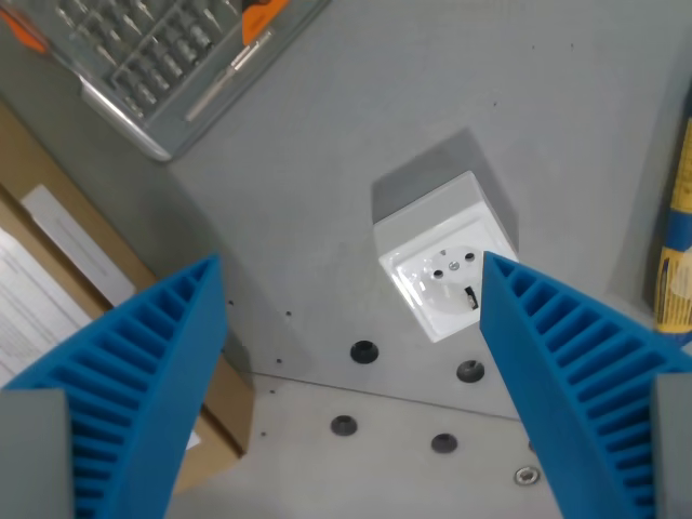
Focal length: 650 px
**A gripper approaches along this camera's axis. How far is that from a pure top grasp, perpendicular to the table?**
~27 degrees.

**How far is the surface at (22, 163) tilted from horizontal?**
~90 degrees.

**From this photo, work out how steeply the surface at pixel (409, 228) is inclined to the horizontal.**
~89 degrees.

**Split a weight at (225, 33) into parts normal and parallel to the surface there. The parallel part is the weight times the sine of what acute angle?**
~8 degrees.

